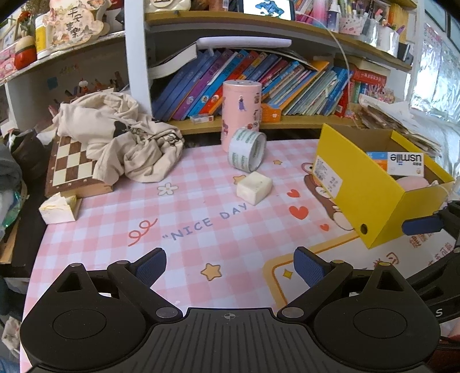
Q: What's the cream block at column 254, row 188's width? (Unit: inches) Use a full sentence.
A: The cream block at column 254, row 188 is approximately 2.3 in in width.
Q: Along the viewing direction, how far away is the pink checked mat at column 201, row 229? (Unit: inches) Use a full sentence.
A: The depth of the pink checked mat at column 201, row 229 is 12.3 in.
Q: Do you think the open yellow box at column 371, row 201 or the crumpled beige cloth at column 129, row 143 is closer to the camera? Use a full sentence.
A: Comparing the open yellow box at column 371, row 201 with the crumpled beige cloth at column 129, row 143, the nearer to the camera is the open yellow box.
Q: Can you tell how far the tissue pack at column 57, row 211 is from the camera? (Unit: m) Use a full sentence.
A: The estimated depth of the tissue pack at column 57, row 211 from the camera is 0.290 m.
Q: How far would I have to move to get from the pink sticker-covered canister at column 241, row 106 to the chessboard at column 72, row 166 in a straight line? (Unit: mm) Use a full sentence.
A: Measured point to point, the pink sticker-covered canister at column 241, row 106 and the chessboard at column 72, row 166 are 360 mm apart.
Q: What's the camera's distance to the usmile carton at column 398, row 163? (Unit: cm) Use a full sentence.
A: The usmile carton at column 398, row 163 appears at a camera distance of 34.9 cm.
